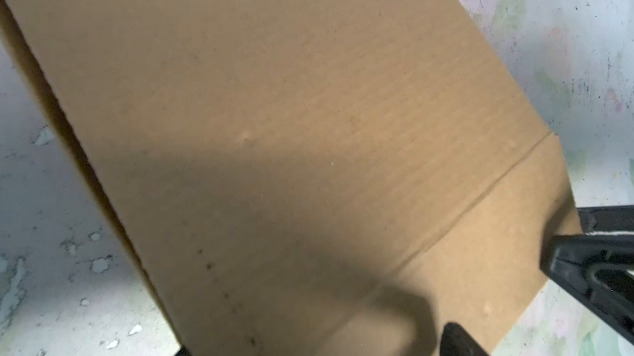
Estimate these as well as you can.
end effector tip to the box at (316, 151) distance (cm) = 5.3
